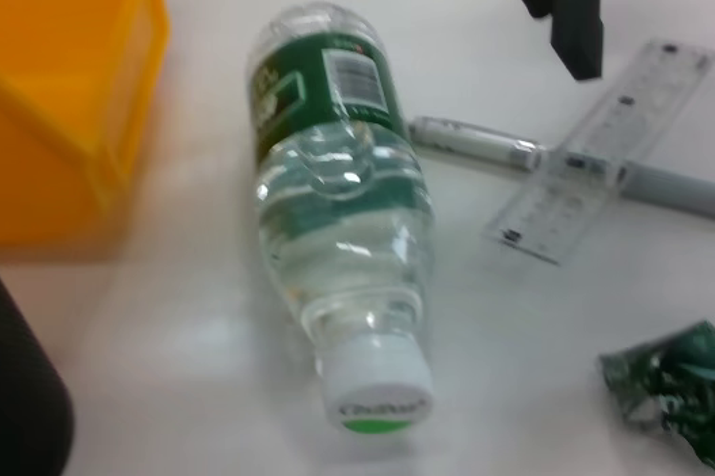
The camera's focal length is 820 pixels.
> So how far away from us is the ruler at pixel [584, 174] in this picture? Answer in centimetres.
About 31.7 cm
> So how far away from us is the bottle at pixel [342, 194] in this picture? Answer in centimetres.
About 26.7 cm
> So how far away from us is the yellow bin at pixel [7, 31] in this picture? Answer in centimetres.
About 39.9 cm
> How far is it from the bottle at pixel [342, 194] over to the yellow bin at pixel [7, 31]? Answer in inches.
About 8.6 in
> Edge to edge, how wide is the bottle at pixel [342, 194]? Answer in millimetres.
About 57 mm
